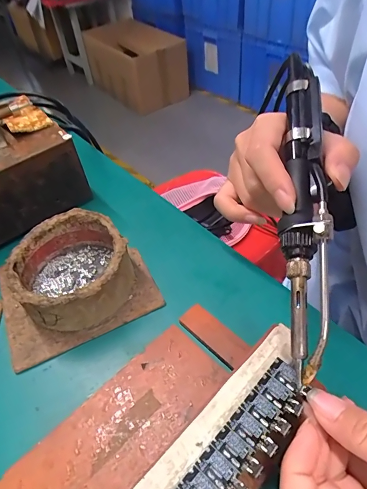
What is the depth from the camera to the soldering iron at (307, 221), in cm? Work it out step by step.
Edge pixels: (299, 56), (299, 391)
Actual span across the line of sight ≈ 19.0 cm
Span in the image = 391 - 56 = 335 px
Focal length ≈ 360 px
Distance = focal length * actual span / span in the image = 360 * 19.0 / 335 = 20.4 cm
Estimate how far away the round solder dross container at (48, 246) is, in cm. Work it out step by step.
Edge pixels: (8, 272), (134, 272)
Actual span across the line of sight ≈ 9.3 cm
Span in the image = 134 - 8 = 126 px
Distance = focal length * actual span / span in the image = 360 * 9.3 / 126 = 26.6 cm
